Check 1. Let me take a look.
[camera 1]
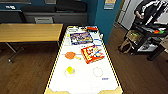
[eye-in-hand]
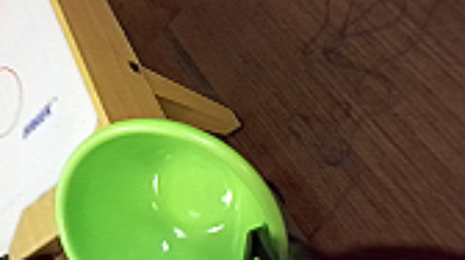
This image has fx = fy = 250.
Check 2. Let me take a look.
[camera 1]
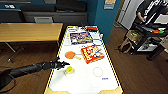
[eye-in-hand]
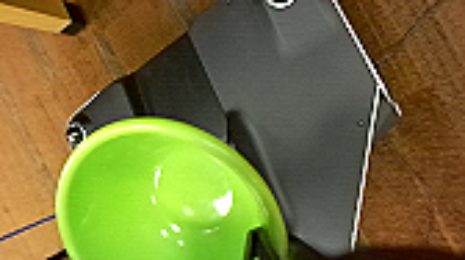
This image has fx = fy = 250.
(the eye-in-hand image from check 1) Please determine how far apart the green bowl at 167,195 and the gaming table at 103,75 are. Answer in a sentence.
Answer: They're about 8.4 in apart.
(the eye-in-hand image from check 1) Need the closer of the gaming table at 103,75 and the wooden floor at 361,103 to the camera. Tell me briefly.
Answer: Going with the gaming table.
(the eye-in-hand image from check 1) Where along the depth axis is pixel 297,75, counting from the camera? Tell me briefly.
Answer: Close to 39.7 in.
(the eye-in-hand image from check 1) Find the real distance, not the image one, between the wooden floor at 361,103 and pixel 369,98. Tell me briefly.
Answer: approx 1.3 in
